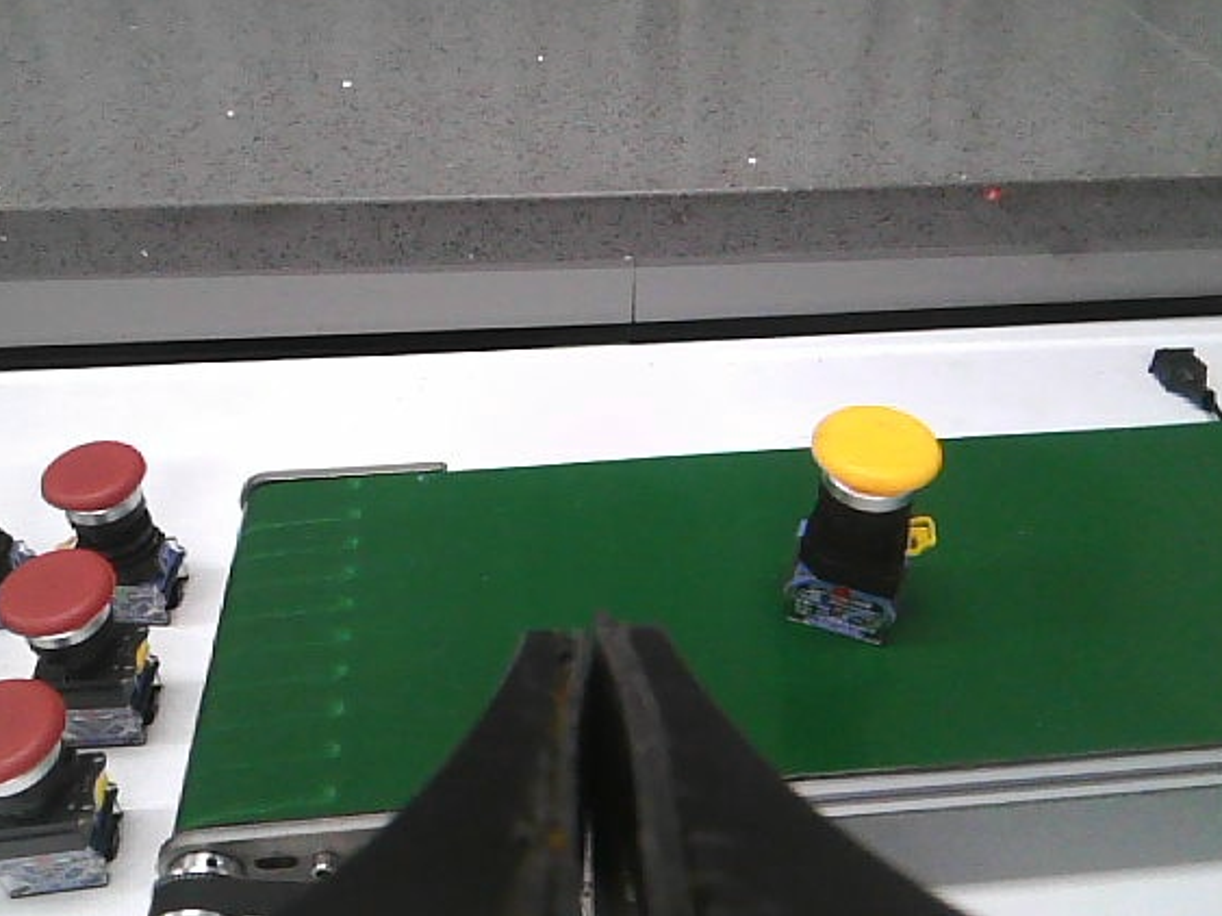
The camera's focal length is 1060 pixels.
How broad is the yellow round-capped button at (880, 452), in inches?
Best guess: 1.5in.
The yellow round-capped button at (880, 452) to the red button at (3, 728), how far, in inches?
About 10.9in.
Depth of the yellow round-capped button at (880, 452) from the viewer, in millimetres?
321mm from the camera.
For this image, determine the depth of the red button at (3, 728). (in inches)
Its depth is about 12.8in.
